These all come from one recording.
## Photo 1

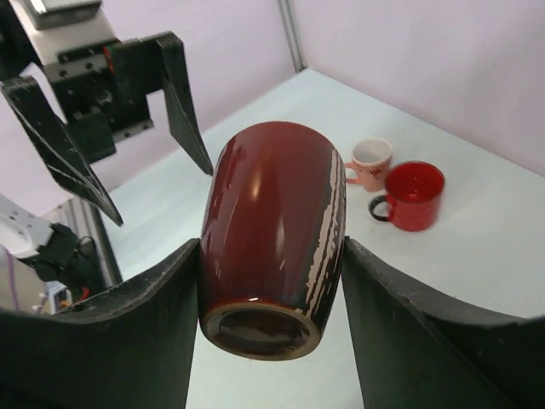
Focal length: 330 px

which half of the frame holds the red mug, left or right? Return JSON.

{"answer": "right"}

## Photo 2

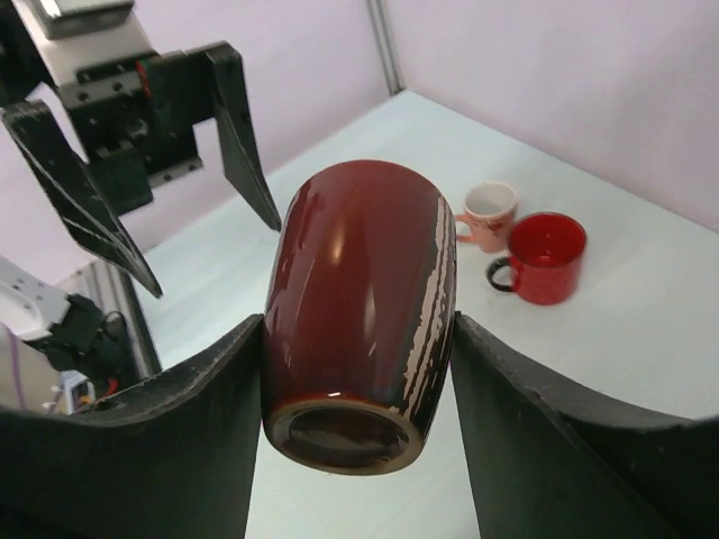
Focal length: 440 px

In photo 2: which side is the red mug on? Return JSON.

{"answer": "right"}

